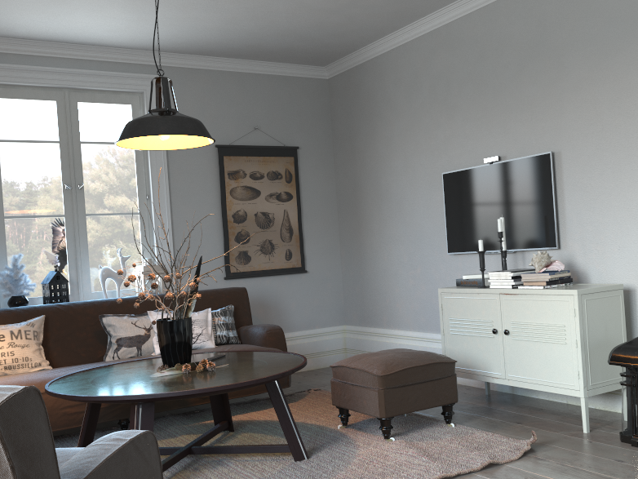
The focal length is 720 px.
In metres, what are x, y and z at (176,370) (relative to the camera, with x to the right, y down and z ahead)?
(-0.71, 0.66, 3.67)

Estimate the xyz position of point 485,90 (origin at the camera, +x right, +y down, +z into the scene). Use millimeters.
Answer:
(1154, -1026, 4969)

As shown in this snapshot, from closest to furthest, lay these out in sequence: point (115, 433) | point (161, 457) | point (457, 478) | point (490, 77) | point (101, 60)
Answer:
point (115, 433) < point (457, 478) < point (161, 457) < point (490, 77) < point (101, 60)

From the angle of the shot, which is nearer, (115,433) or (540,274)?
(115,433)

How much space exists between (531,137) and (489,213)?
609mm

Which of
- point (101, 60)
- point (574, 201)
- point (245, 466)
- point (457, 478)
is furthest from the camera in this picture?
point (101, 60)

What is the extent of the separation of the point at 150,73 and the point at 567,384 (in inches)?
159

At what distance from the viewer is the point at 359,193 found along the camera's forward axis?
6.41 m

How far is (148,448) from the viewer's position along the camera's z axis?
2.19 meters

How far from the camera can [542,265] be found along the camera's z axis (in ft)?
13.4

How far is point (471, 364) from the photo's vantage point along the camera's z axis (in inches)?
176

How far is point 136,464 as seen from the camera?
2099 mm

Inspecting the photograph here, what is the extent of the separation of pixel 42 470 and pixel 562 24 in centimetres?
389

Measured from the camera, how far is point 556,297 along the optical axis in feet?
12.6

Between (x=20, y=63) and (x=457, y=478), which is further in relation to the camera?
(x=20, y=63)

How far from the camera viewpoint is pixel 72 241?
5610 millimetres

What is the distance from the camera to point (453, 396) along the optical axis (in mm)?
3992

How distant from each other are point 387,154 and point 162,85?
2.64 metres

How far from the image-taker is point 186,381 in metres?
3.40

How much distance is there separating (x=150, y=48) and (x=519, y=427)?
3979 mm

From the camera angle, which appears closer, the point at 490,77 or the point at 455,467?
the point at 455,467

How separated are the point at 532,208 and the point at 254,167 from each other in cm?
261

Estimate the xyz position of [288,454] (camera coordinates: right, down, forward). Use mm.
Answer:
(-157, 1113, 3729)
